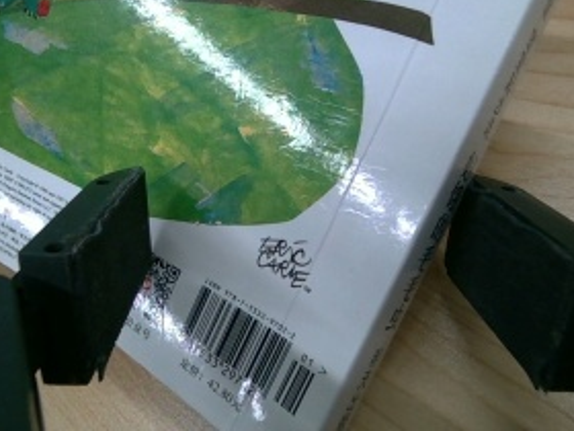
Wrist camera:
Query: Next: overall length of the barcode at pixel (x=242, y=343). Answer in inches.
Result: 0.8 inches
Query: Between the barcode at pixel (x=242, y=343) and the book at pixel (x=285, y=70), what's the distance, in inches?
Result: 2.1 inches
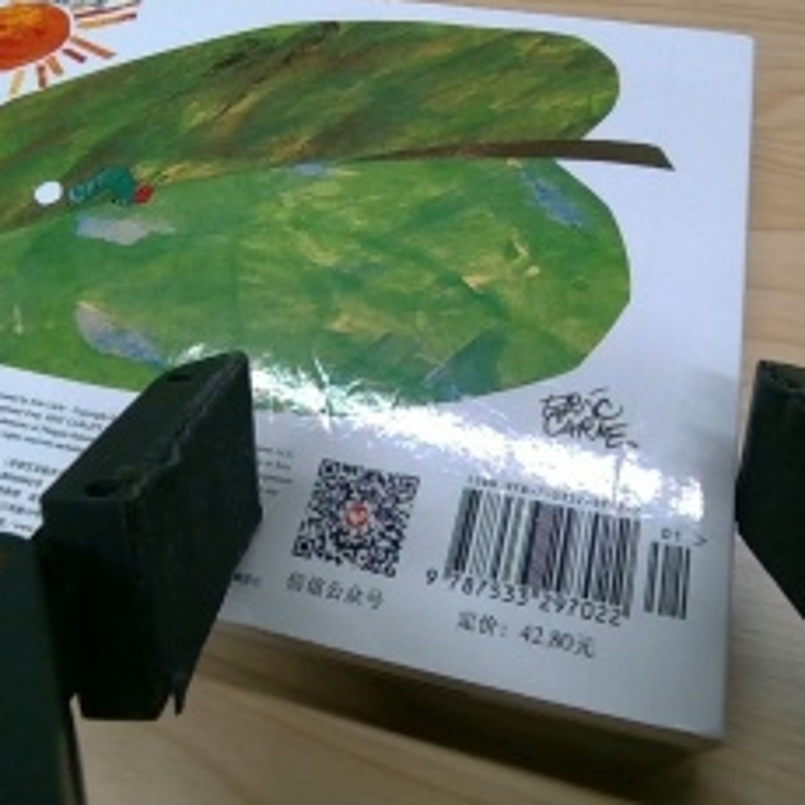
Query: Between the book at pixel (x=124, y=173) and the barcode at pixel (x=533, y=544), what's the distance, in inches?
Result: 3.9 inches
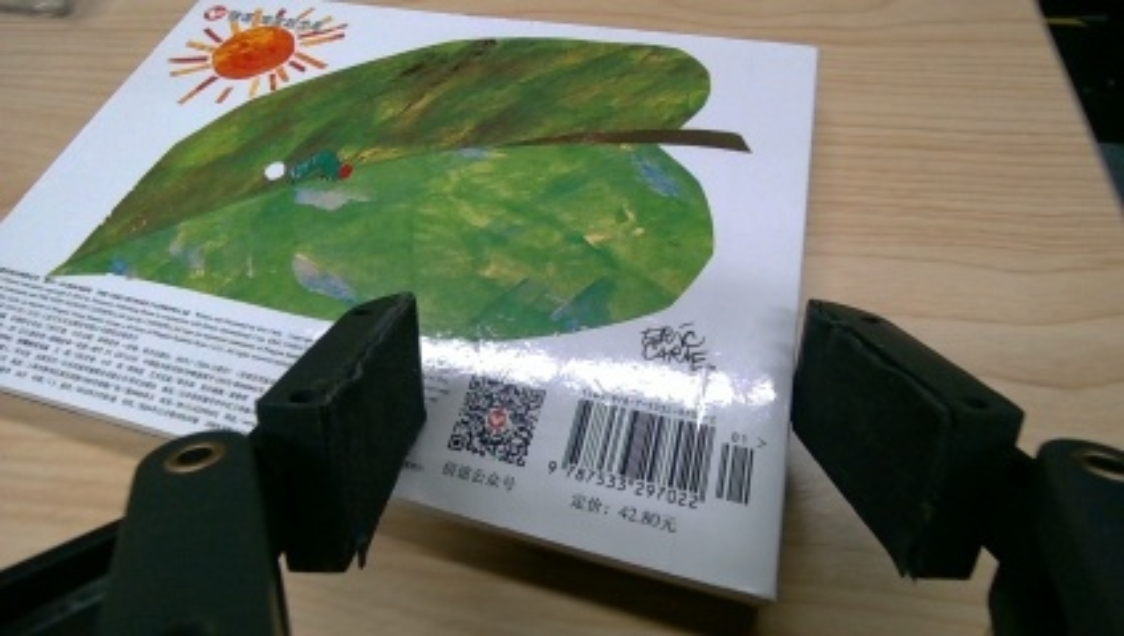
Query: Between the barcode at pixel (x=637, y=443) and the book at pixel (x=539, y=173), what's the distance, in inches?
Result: 2.5 inches
